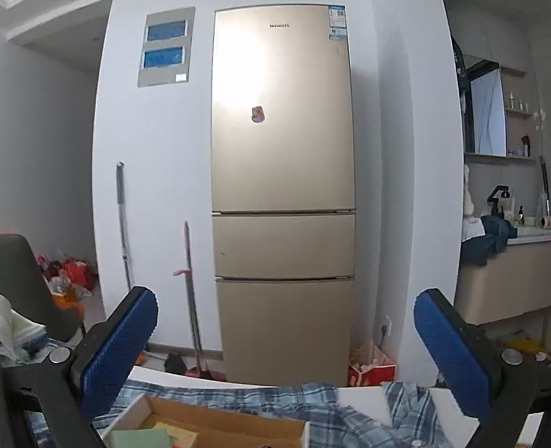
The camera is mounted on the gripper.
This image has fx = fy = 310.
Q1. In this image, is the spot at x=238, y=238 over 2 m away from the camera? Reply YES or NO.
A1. NO.

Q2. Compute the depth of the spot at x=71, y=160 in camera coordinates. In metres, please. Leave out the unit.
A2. 2.88

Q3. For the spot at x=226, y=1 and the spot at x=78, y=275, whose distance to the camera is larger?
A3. spot at x=78, y=275

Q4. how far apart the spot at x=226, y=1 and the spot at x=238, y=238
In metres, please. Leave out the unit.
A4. 1.42

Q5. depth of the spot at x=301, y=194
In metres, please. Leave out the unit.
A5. 1.08

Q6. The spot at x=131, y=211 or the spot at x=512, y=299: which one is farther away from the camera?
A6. spot at x=131, y=211

